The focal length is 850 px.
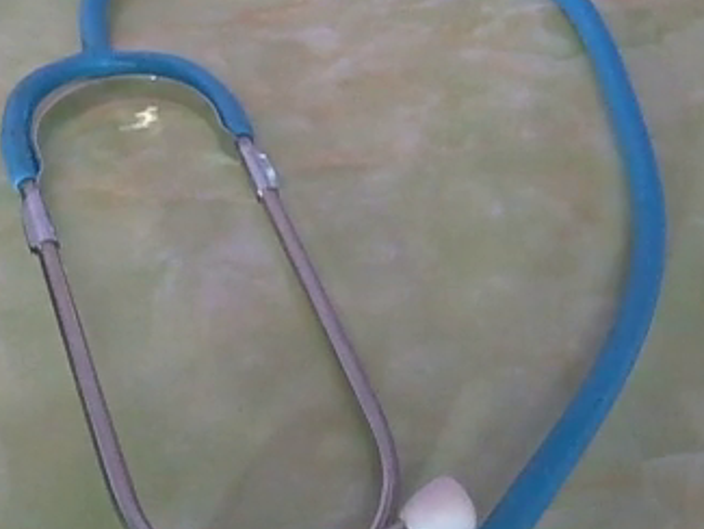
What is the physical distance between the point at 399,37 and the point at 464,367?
129mm

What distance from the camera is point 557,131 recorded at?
0.250 meters

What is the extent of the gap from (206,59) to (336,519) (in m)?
0.158

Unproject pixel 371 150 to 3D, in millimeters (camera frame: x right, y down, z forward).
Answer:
(5, -33, 242)

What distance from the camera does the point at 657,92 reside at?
26.3 centimetres

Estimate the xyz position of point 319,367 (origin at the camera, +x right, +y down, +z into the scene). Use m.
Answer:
(-0.008, 0.023, 0.195)

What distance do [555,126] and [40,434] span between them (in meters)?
0.165

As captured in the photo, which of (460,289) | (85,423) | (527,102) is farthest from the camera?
(527,102)

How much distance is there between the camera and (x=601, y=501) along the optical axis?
6.93 inches

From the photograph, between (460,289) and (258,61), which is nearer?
(460,289)

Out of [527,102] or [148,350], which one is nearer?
[148,350]

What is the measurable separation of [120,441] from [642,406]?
11.4 cm

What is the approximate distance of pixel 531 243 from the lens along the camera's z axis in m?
0.220

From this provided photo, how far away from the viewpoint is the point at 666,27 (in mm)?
287

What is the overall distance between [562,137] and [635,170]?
0.025 meters

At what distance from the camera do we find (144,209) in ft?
0.737

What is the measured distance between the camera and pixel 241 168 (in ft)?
0.774

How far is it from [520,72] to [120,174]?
12.9 cm

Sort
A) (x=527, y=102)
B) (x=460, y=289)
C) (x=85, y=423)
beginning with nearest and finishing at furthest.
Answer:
(x=85, y=423), (x=460, y=289), (x=527, y=102)

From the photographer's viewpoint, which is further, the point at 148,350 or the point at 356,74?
the point at 356,74

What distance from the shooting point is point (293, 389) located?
0.191 meters

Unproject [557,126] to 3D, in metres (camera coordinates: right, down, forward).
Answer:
(0.061, -0.041, 0.251)

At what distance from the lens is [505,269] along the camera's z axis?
21.5cm
